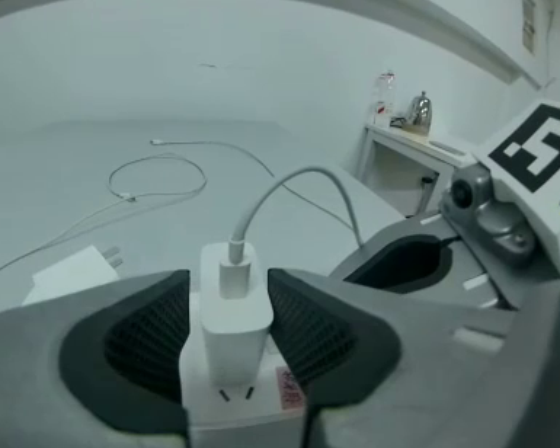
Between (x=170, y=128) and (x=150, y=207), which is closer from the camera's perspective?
(x=150, y=207)

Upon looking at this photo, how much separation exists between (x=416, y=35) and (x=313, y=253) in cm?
146.0

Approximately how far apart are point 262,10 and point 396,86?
33.04 inches

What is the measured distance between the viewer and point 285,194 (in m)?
0.375

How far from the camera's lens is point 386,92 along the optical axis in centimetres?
100.5

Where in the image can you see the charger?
[237, 325]

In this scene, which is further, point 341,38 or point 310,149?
point 341,38

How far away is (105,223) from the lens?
0.746ft

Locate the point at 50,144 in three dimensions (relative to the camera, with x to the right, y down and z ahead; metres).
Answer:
(-0.638, -0.187, 0.378)

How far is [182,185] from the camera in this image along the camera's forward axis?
340mm

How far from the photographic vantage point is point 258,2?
647 millimetres

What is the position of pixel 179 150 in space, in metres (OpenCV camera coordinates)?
(-0.241, -0.173, 0.471)

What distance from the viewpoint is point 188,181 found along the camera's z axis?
0.356 m

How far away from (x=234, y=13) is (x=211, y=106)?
0.446 m

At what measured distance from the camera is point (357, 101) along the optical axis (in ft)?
3.427

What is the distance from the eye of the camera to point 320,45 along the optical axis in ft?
2.737

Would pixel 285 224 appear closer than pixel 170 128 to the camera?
Yes

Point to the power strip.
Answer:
(249,399)

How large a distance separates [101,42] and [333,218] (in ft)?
3.822
